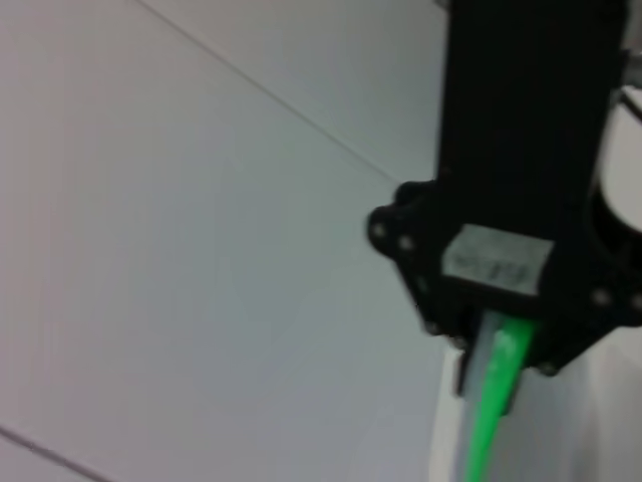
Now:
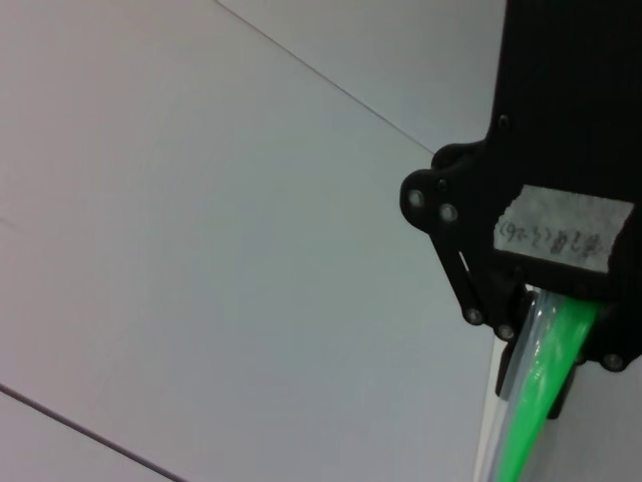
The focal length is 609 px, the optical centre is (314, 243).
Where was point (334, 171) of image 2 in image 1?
[318, 184]
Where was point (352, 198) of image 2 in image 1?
[336, 211]
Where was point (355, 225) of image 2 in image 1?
[338, 237]
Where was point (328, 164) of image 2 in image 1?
[313, 178]
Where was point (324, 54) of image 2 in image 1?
[310, 72]
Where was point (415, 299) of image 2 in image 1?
[395, 308]
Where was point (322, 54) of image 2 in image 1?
[308, 72]
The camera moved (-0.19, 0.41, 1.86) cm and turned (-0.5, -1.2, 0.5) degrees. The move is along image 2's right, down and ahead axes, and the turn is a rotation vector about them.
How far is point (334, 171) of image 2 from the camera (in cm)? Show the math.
In image 1: (318, 184)
Lens distortion: small
Without the rotation = (318, 184) rotated by (0.5, 1.2, -0.5) degrees = (330, 179)
Disparity in y = 179 − 171 = 8 px, too small to triangulate
Estimated depth ≈ 42.9 cm
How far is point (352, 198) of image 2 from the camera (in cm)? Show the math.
In image 1: (336, 211)
Lens distortion: small
Without the rotation = (336, 211) rotated by (0.5, 1.2, -0.5) degrees = (348, 205)
Disparity in y = 205 − 198 = 7 px, too small to triangulate
Estimated depth ≈ 42.8 cm
